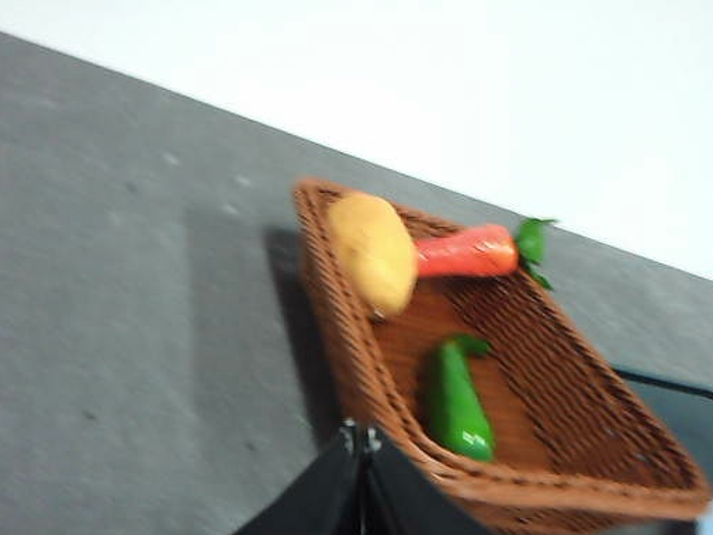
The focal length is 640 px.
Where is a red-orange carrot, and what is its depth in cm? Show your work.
Location: (464, 252)
Endpoints: (466, 228), (471, 276)
Apparent size = √((471 - 466)² + (276 - 228)²) = 48 px
Physical size ≈ 3.7 cm
Distance = focal length × physical size / apparent size = 640 × 3.7 / 48 = 49.3 cm
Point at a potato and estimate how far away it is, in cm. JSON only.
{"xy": [376, 252], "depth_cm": 39.4}
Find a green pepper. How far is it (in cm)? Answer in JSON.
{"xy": [457, 401], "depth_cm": 33.4}
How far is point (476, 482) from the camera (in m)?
0.249
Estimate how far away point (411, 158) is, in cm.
80.0
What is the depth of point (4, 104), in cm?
48.8
